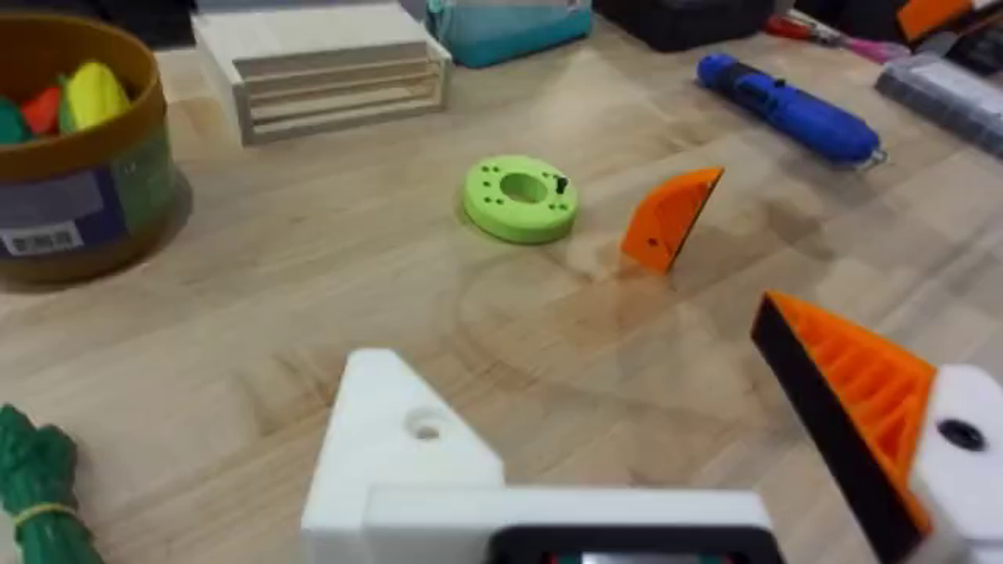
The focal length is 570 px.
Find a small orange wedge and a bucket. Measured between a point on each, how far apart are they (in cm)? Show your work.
Small orange wedge: pixel (671, 218), depth ≈ 39.7 cm
Bucket: pixel (71, 173), depth ≈ 28.1 cm
Offset in the image plane ≈ 33.1 cm
Depth offset = 39.7 - 28.1 = 11.6 cm
Total distance = √(offset in the image plane² + depth offset²) = √(33.1² + 11.6²) = 35.1 cm
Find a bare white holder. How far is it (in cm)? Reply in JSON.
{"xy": [398, 447], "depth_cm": 10.4}
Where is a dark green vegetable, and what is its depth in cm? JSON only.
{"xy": [38, 486], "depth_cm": 23.4}
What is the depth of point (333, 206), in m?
0.417
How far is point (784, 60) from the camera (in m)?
0.776
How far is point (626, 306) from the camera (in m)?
0.397
